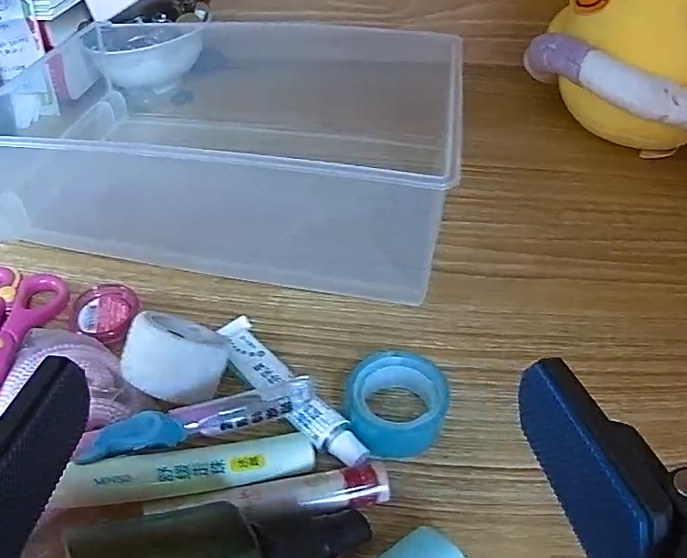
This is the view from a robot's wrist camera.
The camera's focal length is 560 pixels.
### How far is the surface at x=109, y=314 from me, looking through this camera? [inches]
approximately 9.5 inches

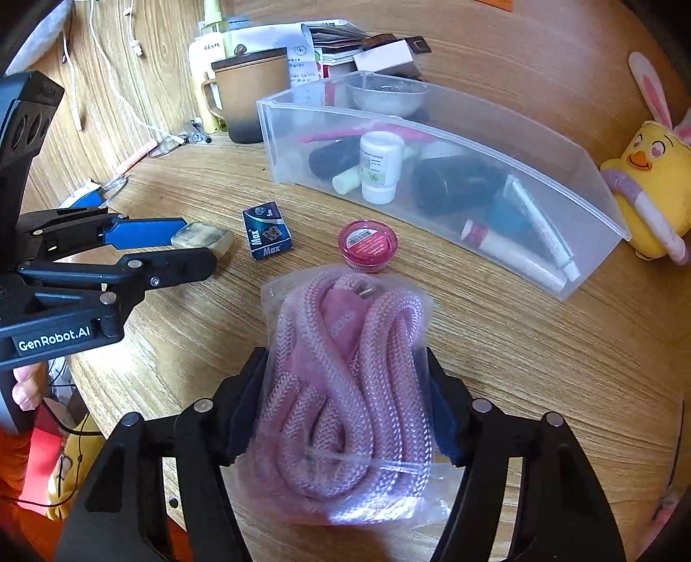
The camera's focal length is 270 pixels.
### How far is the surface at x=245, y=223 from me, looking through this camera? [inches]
approximately 6.8 inches

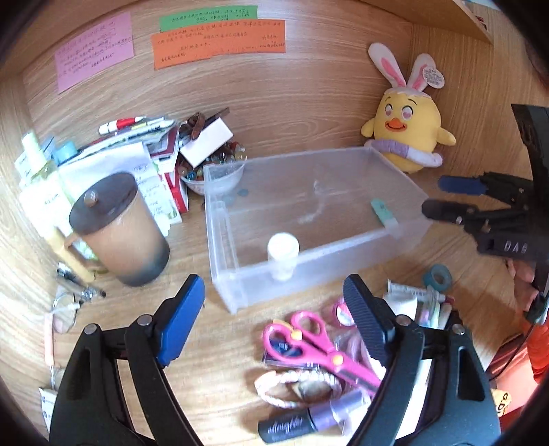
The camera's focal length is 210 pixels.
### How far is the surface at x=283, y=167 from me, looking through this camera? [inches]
approximately 11.0 inches

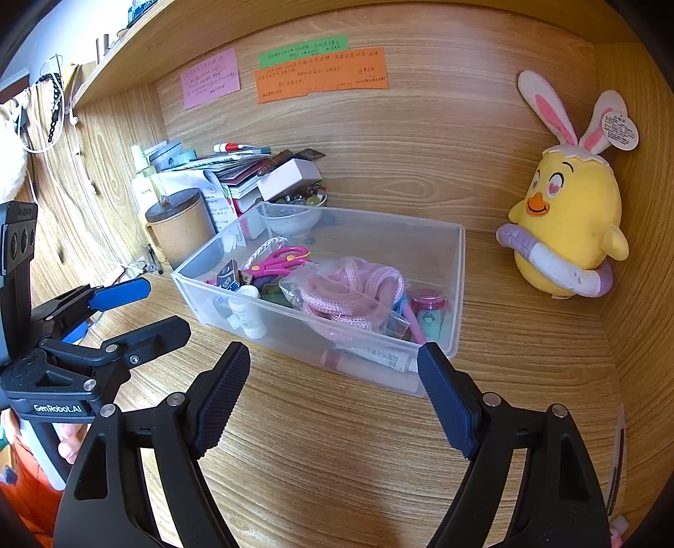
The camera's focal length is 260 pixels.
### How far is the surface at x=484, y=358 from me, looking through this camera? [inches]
approximately 8.0 inches

